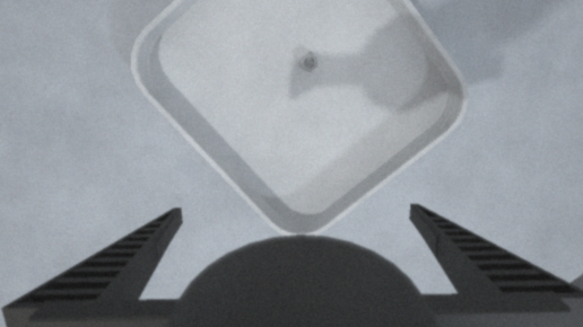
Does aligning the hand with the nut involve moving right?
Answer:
Yes
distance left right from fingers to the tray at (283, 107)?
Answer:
Left by 8mm
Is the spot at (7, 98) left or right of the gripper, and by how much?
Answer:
Left by 229mm
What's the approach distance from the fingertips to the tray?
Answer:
Approximately 125mm
